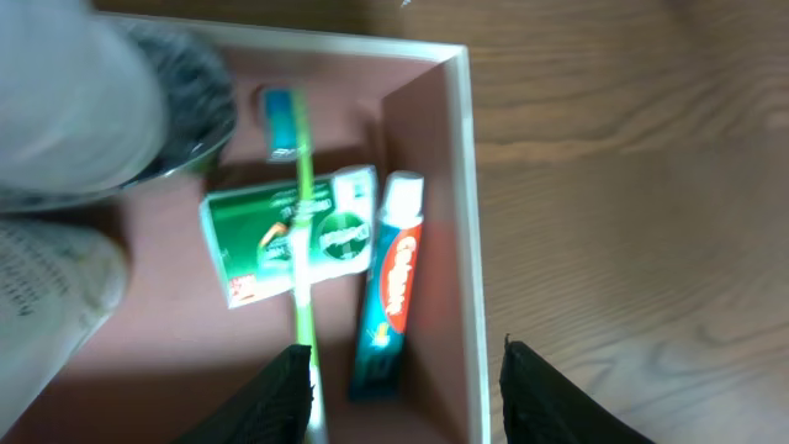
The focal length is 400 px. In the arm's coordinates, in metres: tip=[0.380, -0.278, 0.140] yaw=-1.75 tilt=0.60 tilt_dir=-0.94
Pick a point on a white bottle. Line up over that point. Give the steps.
White bottle: pixel (62, 263)
Going straight down, the gripper lands at: (296, 282)
Gap right in the picture ≈ -0.082 m
Gap up in the picture ≈ 0.019 m
Picture right, in the arm's axes = (cos(yaw), sin(yaw)) = (cos(-1.75), sin(-1.75)) = (-0.178, -0.984)
Picture up, in the arm's axes = (-sin(yaw), cos(yaw)) = (0.984, -0.178)
Move = gap right × picture right + gap up × picture up = -0.082 × (-0.178, -0.984) + 0.019 × (0.984, -0.178) = (0.033, 0.077) m
New position = tip + move = (0.380, -0.278) + (0.033, 0.077) = (0.413, -0.201) m
Length of the move = √(0.033² + 0.077²) = 0.084 m
Lined up before the move (within 0.02 m)? 0.084 ≥ 0.02, so no
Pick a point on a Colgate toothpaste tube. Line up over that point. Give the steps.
Colgate toothpaste tube: pixel (390, 278)
Going straight down, the gripper lands at: (296, 282)
Gap right in the picture ≈ 0.048 m
Gap up in the picture ≈ 0.000 m
Picture right, in the arm's axes = (cos(yaw), sin(yaw)) = (cos(-1.75), sin(-1.75)) = (-0.178, -0.984)
Picture up, in the arm's axes = (-sin(yaw), cos(yaw)) = (0.984, -0.178)
Move = gap right × picture right + gap up × picture up = 0.048 × (-0.178, -0.984) + 0.000 × (0.984, -0.178) = (-0.009, -0.047) m
New position = tip + move = (0.380, -0.278) + (-0.009, -0.047) = (0.371, -0.325) m
Length of the move = √((-0.009)² + (-0.047)²) = 0.048 m
Lined up before the move (within 0.02 m)? 0.048 ≥ 0.02, so no
